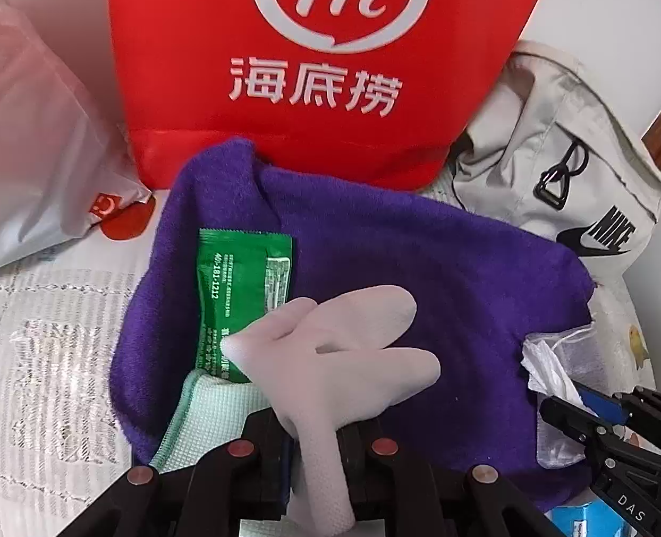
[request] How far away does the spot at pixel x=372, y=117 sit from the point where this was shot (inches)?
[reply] Roughly 7 inches from the viewpoint.
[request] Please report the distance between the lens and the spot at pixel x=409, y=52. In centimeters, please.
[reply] 15 centimeters or so.
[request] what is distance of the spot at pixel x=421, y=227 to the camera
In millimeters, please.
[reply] About 226 millimeters from the camera.
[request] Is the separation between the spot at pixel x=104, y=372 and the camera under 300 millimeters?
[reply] Yes.
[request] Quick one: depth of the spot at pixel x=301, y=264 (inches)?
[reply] It's about 8 inches away.
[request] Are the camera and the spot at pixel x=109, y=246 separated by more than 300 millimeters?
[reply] No.
